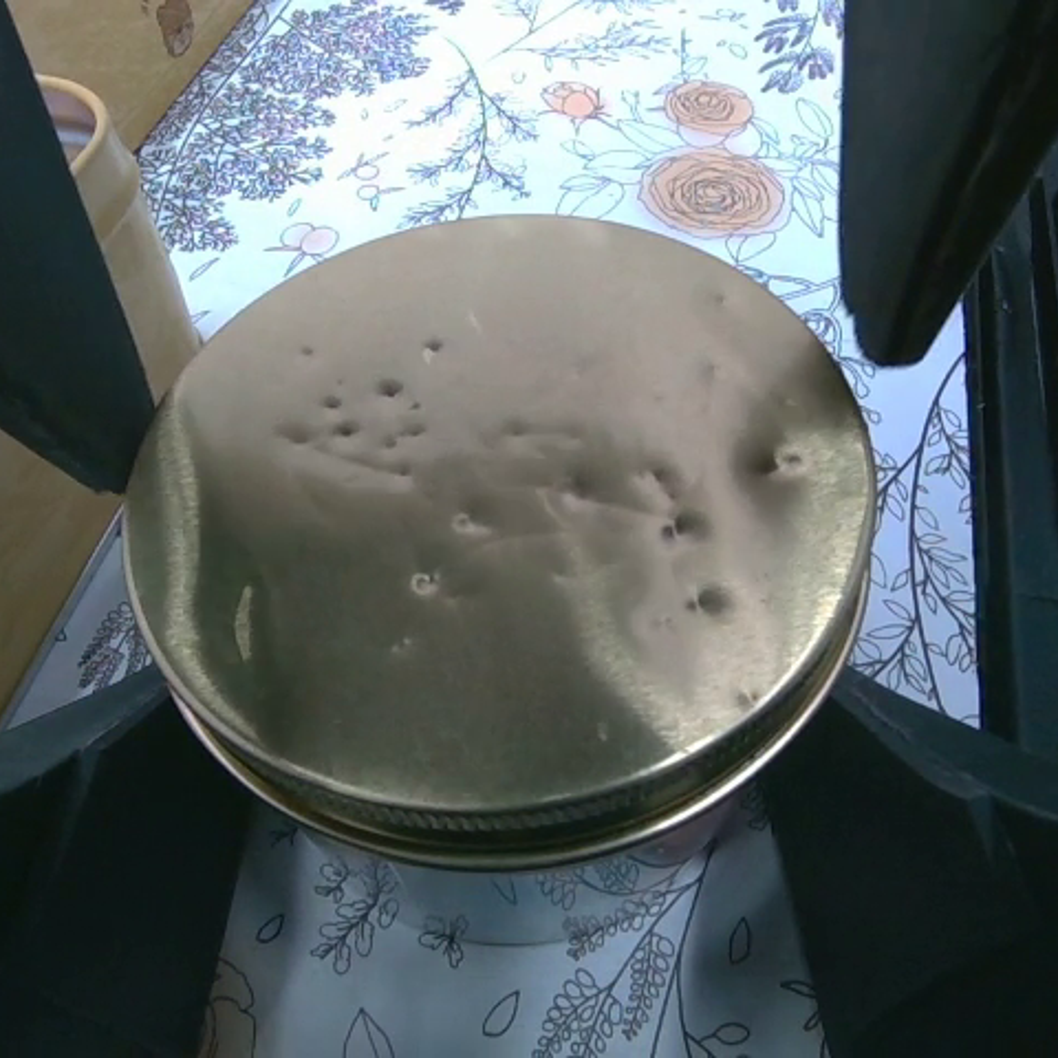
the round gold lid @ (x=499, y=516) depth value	8.8 centimeters
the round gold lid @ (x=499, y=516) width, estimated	7.6 centimeters
